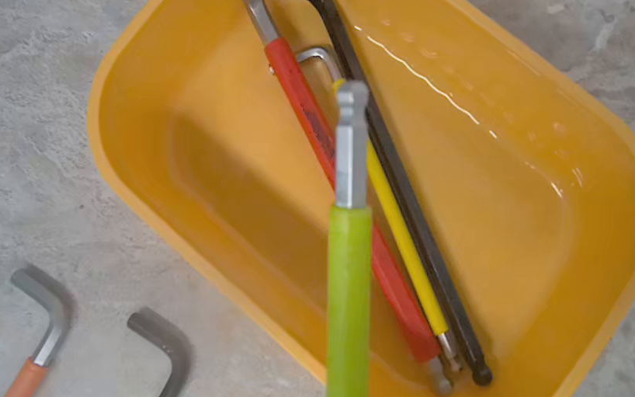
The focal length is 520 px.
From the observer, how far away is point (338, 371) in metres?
0.095

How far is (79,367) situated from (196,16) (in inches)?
7.53

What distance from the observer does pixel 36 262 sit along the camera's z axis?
12.34 inches

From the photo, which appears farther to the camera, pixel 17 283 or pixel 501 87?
pixel 17 283

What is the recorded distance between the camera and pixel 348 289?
0.303 feet

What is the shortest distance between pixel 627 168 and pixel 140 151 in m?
0.241

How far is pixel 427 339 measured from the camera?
27.2 cm

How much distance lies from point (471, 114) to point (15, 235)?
27.3 centimetres

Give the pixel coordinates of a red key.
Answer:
[314, 127]

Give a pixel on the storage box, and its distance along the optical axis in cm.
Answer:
[217, 200], 30.6 cm

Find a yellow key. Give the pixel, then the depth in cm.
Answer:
[407,241], 28.2 cm

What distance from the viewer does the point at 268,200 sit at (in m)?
0.302

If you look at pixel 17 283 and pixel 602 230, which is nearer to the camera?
pixel 602 230

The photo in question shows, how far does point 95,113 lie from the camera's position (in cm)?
25.0

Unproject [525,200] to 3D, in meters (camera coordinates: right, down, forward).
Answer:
(0.117, 0.001, 0.288)

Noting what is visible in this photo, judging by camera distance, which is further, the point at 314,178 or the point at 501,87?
the point at 314,178

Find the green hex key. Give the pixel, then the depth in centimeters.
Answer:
(348, 297), 9.3 centimeters

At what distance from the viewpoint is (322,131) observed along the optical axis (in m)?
0.286

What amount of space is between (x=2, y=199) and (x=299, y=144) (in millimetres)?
178

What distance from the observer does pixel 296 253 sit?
29.6 centimetres

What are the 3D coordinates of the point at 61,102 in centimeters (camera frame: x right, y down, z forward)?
(-15.5, -5.5, 32.7)
